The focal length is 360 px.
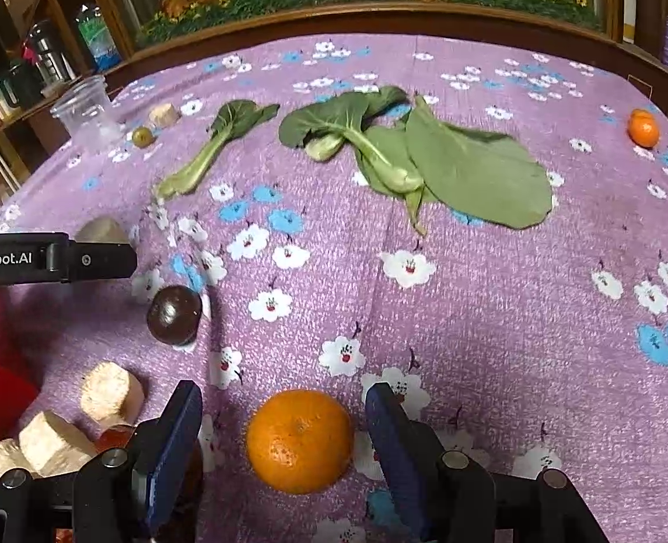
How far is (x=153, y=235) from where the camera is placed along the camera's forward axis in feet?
0.706

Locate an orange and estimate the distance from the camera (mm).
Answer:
[300,441], 98 mm

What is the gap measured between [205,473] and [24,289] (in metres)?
0.223

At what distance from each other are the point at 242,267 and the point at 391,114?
7.45 inches

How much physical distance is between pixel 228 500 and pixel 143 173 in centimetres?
27.5

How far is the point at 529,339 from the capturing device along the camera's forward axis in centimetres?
14.2

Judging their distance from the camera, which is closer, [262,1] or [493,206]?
[493,206]

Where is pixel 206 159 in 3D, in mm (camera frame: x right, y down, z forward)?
(-99, -91, 264)

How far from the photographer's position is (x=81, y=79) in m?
1.075

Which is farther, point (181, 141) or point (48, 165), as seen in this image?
point (48, 165)

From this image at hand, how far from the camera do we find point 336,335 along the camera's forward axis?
0.499 feet

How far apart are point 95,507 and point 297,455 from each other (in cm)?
6.1

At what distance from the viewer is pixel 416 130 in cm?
21.8

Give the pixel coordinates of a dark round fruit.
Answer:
(174, 314)

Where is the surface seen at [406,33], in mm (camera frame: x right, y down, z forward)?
(258, -753, 943)

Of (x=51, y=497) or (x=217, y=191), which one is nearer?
(x=51, y=497)

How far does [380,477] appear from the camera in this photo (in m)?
0.113

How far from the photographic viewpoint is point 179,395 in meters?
0.095

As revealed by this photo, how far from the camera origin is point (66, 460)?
0.101 meters
